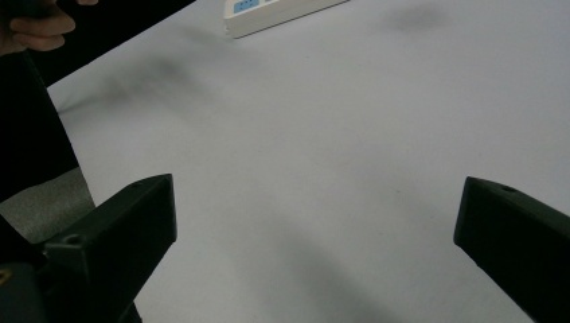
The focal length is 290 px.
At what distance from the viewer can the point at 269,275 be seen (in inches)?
6.73

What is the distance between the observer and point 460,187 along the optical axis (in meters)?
0.17

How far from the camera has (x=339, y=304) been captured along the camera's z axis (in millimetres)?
150

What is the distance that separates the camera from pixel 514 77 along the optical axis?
8.06 inches

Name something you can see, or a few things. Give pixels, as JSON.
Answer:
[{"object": "strip", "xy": [282, 12]}]

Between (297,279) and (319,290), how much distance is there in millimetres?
14

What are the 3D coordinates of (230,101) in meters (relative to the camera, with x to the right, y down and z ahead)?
(-0.055, -0.060, 0.297)

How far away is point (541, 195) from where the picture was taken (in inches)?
5.96

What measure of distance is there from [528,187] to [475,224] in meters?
0.11

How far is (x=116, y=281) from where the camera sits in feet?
0.22

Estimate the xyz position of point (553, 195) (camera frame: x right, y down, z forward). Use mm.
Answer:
(138, 18, 150)

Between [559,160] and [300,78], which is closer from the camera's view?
[559,160]

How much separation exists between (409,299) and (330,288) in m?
0.04

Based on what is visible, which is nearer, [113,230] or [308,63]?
[113,230]

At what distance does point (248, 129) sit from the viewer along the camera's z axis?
0.852ft

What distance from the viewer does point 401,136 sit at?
0.668 feet

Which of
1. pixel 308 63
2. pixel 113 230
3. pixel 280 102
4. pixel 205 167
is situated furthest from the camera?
pixel 308 63

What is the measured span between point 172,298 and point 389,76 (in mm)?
232
